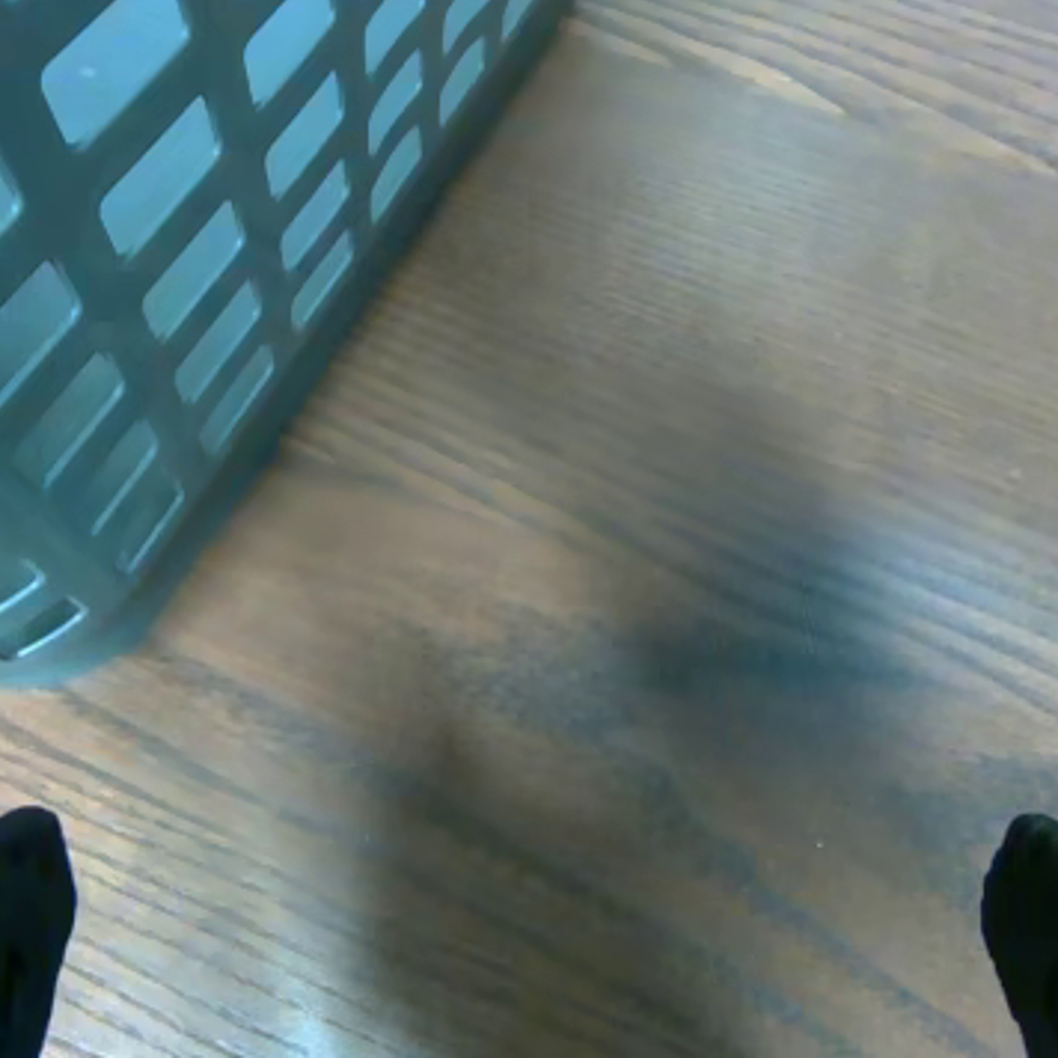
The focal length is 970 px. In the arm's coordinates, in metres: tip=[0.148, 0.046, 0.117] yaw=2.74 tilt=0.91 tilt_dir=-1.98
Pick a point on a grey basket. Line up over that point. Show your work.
Grey basket: pixel (4, 459)
Going straight down, the gripper lands at: (505, 936)
Offset right in the picture ≈ -0.075 m
Offset up in the picture ≈ 0.058 m
Picture right, in the arm's axes = (cos(yaw), sin(yaw)) = (cos(2.74), sin(2.74)) = (-0.920, 0.391)
Picture up, in the arm's axes = (-sin(yaw), cos(yaw)) = (-0.391, -0.920)
Move = offset right × picture right + offset up × picture up = -0.075 × (-0.920, 0.391) + 0.058 × (-0.391, -0.920) = (0.046, -0.083) m
New position = tip + move = (0.148, 0.046) + (0.046, -0.083) = (0.194, -0.037) m
Length of the move = √(0.046² + (-0.083)²) = 0.095 m
Lined up already (within 0.02 m)? 0.095 ≥ 0.02, so no
